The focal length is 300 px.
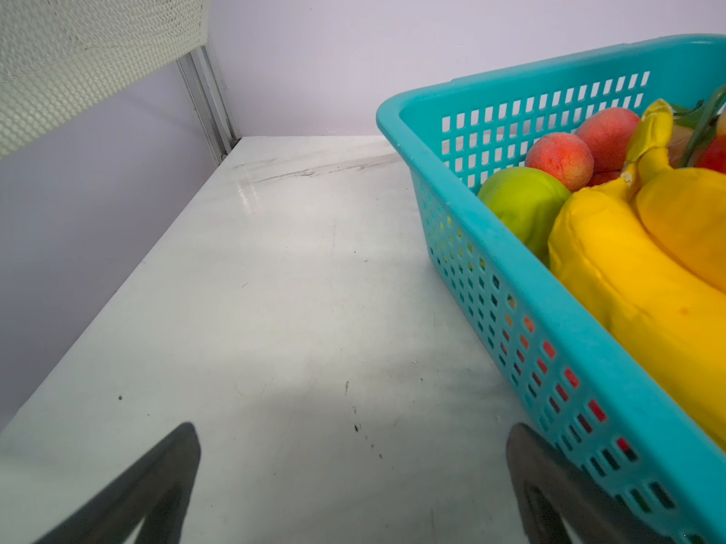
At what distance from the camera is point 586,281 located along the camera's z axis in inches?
4.21

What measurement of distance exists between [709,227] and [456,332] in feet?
0.399

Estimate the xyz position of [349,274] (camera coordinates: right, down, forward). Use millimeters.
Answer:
(-11, 2, 236)

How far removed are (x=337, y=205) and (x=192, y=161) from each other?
0.743ft

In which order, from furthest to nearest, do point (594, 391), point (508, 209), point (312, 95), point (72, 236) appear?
1. point (312, 95)
2. point (72, 236)
3. point (508, 209)
4. point (594, 391)

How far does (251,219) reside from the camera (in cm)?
29.3

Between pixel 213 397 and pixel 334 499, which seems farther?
pixel 213 397

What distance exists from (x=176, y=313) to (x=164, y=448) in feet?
0.570

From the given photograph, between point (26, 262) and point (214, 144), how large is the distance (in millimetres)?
259

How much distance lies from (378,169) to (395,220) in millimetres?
87

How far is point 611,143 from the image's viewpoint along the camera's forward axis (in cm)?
20.0

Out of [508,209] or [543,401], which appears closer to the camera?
[543,401]

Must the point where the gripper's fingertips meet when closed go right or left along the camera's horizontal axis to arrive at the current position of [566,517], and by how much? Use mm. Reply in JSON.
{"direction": "right", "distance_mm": 50}

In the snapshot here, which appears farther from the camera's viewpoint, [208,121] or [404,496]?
[208,121]

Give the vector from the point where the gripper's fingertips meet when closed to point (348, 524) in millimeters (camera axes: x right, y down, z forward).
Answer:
(-3, 58, 46)

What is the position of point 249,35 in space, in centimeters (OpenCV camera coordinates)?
(-13.5, -26.3, 35.7)

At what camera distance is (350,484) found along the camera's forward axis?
15.0 centimetres

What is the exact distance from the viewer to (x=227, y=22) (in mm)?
351

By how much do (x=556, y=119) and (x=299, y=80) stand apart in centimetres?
29.9

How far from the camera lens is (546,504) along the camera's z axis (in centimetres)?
8.2

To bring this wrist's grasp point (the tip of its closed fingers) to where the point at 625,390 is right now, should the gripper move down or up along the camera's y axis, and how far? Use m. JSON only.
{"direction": "up", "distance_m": 0.026}

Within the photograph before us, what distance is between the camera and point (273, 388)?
7.25 inches

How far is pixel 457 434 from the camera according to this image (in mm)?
161

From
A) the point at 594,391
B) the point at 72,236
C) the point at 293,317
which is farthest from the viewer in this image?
the point at 72,236

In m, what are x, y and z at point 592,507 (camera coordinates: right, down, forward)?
(0.048, 0.046, 0.065)

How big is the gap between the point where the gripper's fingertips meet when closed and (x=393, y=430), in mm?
78

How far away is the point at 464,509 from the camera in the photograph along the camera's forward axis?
0.141 metres
